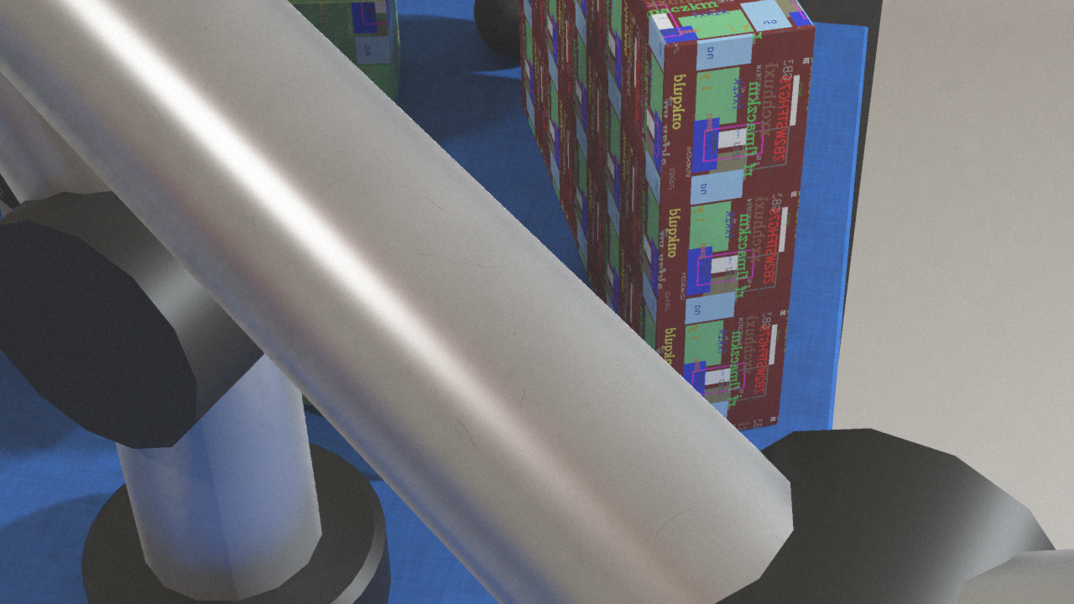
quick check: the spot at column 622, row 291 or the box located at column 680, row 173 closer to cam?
box located at column 680, row 173
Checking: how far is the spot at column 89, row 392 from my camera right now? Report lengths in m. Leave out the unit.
0.544
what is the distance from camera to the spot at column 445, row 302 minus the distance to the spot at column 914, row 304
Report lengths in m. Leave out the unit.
-1.688
